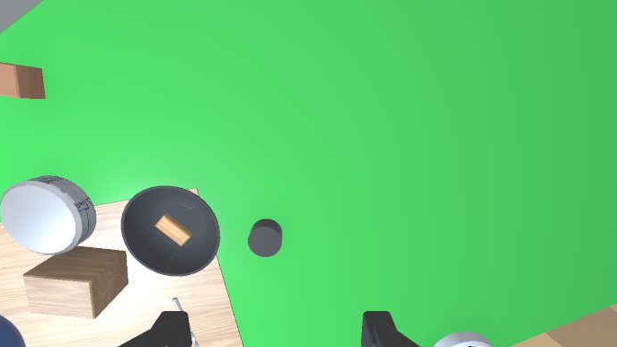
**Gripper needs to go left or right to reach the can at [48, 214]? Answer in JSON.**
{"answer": "left"}

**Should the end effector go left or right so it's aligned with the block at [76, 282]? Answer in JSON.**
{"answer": "left"}

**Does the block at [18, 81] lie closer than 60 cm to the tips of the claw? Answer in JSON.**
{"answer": true}

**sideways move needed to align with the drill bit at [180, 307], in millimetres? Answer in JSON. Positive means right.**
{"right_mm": -149}

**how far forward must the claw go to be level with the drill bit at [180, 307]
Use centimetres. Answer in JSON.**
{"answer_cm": 24.6}

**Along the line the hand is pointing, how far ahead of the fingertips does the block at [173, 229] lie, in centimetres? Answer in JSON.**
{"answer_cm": 23.7}

